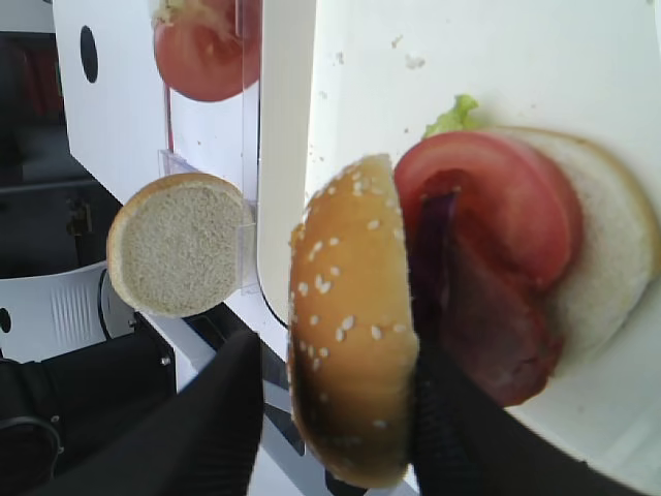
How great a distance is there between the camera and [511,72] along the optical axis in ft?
0.55

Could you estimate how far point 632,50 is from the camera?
138mm

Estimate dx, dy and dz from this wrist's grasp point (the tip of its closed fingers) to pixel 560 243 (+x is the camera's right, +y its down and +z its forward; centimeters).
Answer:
(6.2, -3.0, 1.8)

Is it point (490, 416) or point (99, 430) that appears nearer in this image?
point (490, 416)

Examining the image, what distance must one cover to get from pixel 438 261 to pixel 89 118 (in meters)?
0.57

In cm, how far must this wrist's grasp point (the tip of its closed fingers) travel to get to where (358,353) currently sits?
2.6

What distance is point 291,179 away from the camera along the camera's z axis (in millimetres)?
267

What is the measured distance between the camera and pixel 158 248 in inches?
10.99

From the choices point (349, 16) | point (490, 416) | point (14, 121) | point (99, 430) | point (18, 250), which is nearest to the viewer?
point (490, 416)

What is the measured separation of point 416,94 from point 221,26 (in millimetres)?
110

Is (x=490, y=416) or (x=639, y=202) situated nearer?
(x=490, y=416)

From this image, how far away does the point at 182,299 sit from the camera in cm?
29.9

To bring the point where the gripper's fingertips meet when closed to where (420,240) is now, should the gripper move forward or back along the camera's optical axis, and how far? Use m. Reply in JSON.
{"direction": "forward", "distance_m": 0.031}

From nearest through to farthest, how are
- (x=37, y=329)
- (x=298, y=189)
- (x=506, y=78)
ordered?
(x=506, y=78), (x=298, y=189), (x=37, y=329)

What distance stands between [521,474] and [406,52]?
170mm

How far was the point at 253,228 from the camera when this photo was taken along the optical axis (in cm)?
31.1

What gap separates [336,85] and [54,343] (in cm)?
191.9

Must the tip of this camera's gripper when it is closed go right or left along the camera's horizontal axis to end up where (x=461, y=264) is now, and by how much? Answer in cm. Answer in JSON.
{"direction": "right", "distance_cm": 3.7}

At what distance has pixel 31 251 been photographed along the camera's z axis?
3.40m

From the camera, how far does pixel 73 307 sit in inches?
72.04

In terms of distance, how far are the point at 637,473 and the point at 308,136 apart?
0.639 feet

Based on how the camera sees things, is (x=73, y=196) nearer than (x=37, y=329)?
No

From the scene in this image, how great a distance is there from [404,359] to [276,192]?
0.596 feet

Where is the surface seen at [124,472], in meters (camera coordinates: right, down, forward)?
(-0.027, 0.031, 0.066)

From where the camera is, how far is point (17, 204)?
10.739 ft

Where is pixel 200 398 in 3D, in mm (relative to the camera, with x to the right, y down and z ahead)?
(-23, 28, 87)

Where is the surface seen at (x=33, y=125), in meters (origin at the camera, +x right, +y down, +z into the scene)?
(-1.698, -0.606, 2.883)
